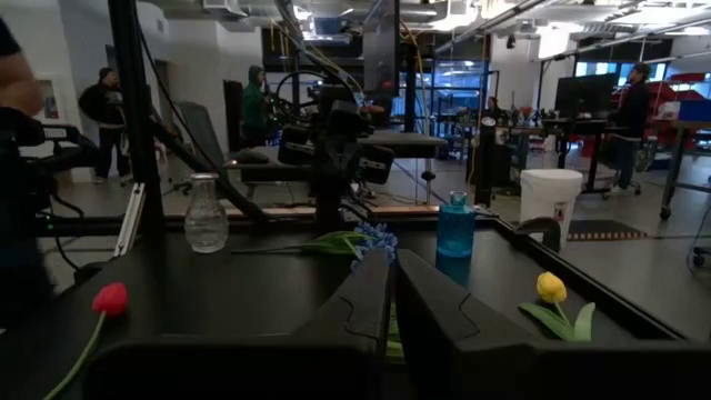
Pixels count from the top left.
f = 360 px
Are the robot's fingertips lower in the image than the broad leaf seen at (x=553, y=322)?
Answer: No.
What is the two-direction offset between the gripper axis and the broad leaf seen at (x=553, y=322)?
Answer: 21.7 centimeters to the right and 22.4 centimeters down, then it's aligned.
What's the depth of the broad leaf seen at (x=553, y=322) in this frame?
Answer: The broad leaf seen at (x=553, y=322) sits about 41.8 centimeters away.
